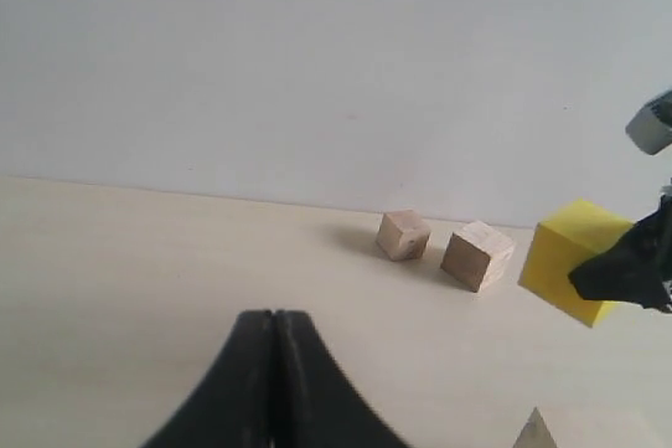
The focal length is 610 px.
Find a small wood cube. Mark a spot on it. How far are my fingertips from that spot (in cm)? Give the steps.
Where the fingertips would meet: pixel (281, 356), depth ≈ 12.0 cm
Small wood cube: pixel (480, 251), depth ≈ 63.7 cm
Ahead = object depth - fingertip depth = 63.7 - 12.0 = 51.7 cm
Right of the fingertips ≈ 21.4 cm
Down from the fingertips ≈ 2.8 cm
Total distance = sqrt(ahead^2 + right^2 + down^2) = sqrt(51.7^2 + 21.4^2 + 2.8^2) = 56.0 cm
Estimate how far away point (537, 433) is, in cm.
42.1
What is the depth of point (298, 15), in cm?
61.9
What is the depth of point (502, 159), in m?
0.724
